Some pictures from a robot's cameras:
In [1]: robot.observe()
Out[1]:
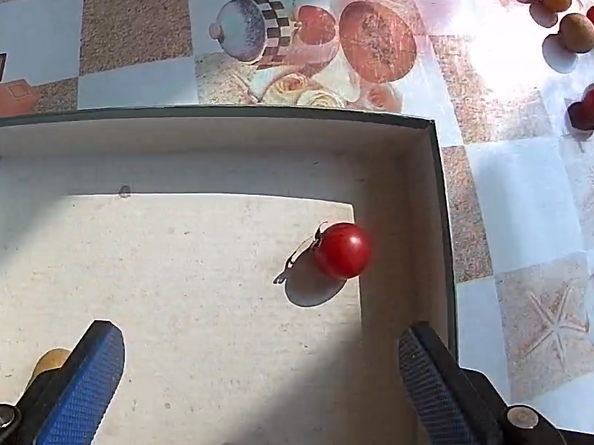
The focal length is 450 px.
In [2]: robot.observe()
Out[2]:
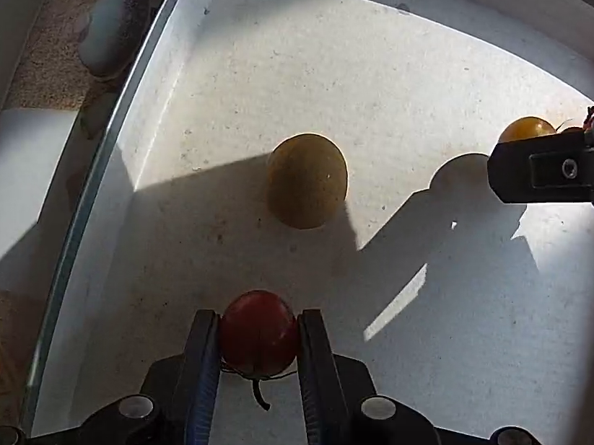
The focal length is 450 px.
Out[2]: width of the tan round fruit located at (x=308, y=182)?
roughly 23 millimetres
